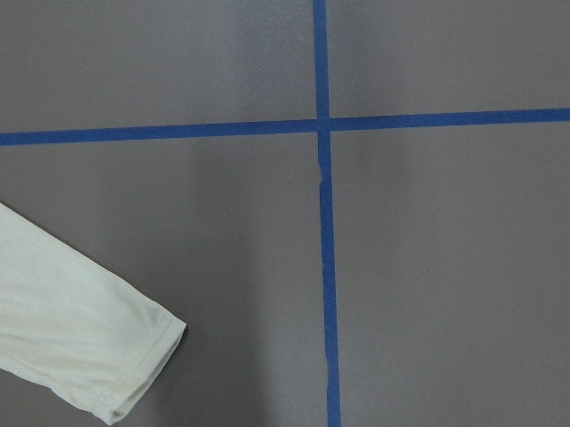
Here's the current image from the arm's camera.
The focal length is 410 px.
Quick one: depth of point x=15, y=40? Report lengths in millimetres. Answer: ~331 millimetres
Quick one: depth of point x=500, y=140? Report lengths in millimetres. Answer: ~320 millimetres
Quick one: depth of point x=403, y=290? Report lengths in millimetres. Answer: ~321 millimetres
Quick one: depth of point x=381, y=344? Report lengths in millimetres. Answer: ~321 millimetres
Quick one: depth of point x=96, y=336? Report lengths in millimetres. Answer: ~321 millimetres
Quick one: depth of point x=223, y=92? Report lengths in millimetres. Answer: ~326 millimetres
